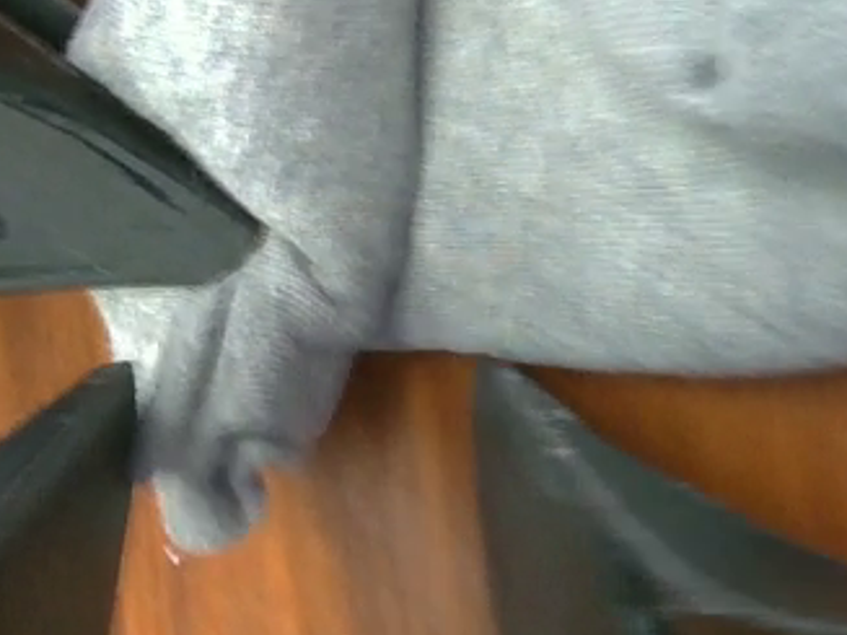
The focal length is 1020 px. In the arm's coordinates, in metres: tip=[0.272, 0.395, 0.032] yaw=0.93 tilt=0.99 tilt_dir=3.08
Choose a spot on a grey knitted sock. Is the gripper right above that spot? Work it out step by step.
Grey knitted sock: at (752, 11)
Going straight down, the gripper lands at: (301, 382)
Offset right in the picture: about 0.060 m
Offset up in the picture: about 0.048 m
Picture right, in the arm's axes = (cos(yaw), sin(yaw)) = (cos(0.93), sin(0.93)) = (0.598, 0.802)
Picture up, in the arm's axes = (-sin(yaw), cos(yaw)) = (-0.802, 0.598)
Move = offset right * picture right + offset up * picture up = 0.060 * (0.598, 0.802) + 0.048 * (-0.802, 0.598) = (-0.003, 0.077) m
Target = tip + move = (0.272, 0.395) + (-0.003, 0.077) = (0.269, 0.472) m
Length of the move = sqrt((-0.003)^2 + 0.077^2) = 0.077 m
Lined up (within 0.02 m)? 0.077 >= 0.02, so no
